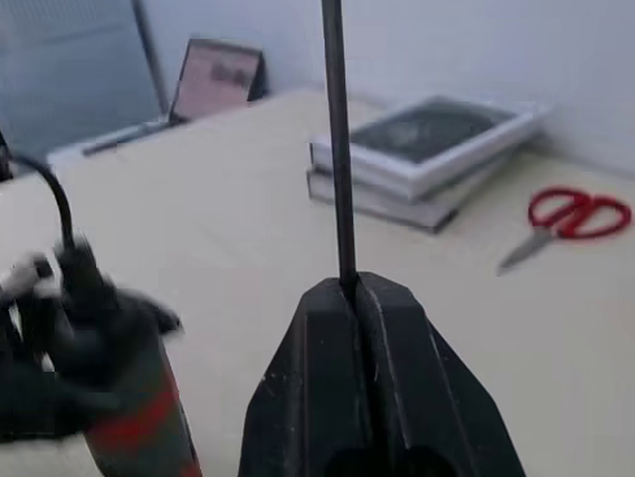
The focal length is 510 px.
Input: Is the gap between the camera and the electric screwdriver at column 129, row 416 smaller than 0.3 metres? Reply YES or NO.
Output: YES.
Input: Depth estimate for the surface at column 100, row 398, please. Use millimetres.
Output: It's 151 millimetres away.
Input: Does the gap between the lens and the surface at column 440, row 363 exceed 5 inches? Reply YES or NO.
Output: NO.
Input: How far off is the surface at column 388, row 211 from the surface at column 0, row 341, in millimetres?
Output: Roughly 388 millimetres.
